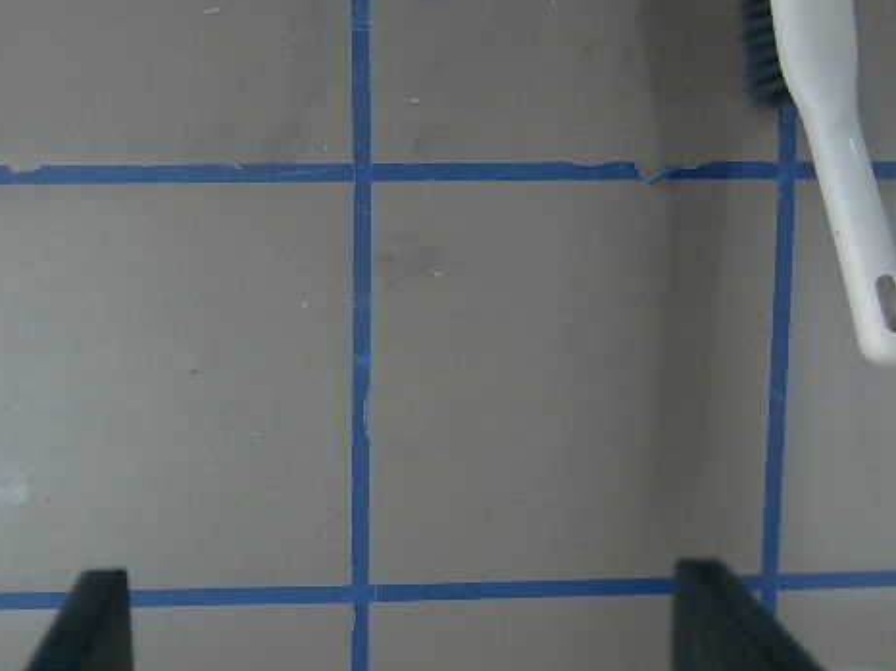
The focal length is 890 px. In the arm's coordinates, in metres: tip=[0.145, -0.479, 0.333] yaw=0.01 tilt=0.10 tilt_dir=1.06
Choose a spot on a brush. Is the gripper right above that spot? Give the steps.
Brush: at (798, 22)
Where the gripper would land: (329, 357)
Offset right in the picture ≈ 0.232 m
Offset up in the picture ≈ 0.167 m
Picture right, in the arm's axes = (cos(yaw), sin(yaw)) = (cos(0.01), sin(0.01)) = (1.000, 0.010)
Picture up, in the arm's axes = (-sin(yaw), cos(yaw)) = (-0.010, 1.000)
Move = offset right × picture right + offset up × picture up = 0.232 × (1.000, 0.010) + 0.167 × (-0.010, 1.000) = (0.230, 0.169) m
New position = tip + move = (0.145, -0.479) + (0.230, 0.169) = (0.375, -0.310) m
Length of the move = √(0.230² + 0.169²) = 0.285 m
Lined up (within 0.02 m)? 0.285 ≥ 0.02, so no
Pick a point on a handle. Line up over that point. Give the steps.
Handle: at (885, 320)
Where the gripper would land: (329, 357)
Offset right in the picture ≈ 0.259 m
Offset up in the picture ≈ 0.020 m
Picture right, in the arm's axes = (cos(yaw), sin(yaw)) = (cos(0.01), sin(0.01)) = (1.000, 0.010)
Picture up, in the arm's axes = (-sin(yaw), cos(yaw)) = (-0.010, 1.000)
Move = offset right × picture right + offset up × picture up = 0.259 × (1.000, 0.010) + 0.020 × (-0.010, 1.000) = (0.259, 0.023) m
New position = tip + move = (0.145, -0.479) + (0.259, 0.023) = (0.404, -0.456) m
Length of the move = √(0.259² + 0.023²) = 0.260 m
Lined up already (within 0.02 m)? 0.260 ≥ 0.02, so no
